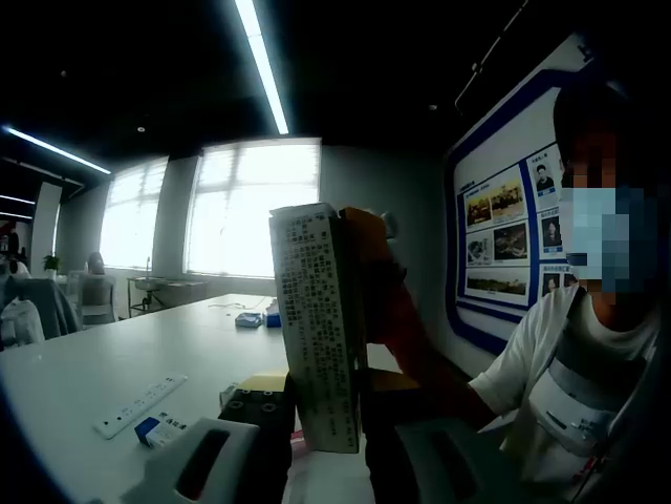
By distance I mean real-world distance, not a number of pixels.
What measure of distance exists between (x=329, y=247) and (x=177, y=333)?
3.030ft

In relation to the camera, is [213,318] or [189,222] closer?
[213,318]

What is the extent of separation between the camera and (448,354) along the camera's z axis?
2.224 meters

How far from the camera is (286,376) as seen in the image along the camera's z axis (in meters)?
0.098

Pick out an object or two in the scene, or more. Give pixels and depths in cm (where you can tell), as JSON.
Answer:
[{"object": "tall box", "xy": [315, 326], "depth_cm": 9.3}, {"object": "counter", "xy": [94, 368]}]

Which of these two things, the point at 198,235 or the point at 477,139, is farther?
the point at 198,235

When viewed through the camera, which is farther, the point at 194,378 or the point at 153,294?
the point at 153,294

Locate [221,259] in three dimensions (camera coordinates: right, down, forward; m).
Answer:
(-1.409, -0.103, 2.605)

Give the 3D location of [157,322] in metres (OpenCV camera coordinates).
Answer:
(-0.816, 0.257, 0.785)

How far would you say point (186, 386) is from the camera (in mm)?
377

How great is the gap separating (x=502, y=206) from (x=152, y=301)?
160.11 inches

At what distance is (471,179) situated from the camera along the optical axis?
1849 mm

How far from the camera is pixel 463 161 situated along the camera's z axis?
193.5 centimetres

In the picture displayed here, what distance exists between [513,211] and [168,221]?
159.03 inches

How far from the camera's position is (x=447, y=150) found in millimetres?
2297

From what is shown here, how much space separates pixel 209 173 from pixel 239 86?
1.330m

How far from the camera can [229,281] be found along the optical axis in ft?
8.362

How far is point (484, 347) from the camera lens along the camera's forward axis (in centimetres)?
160.9
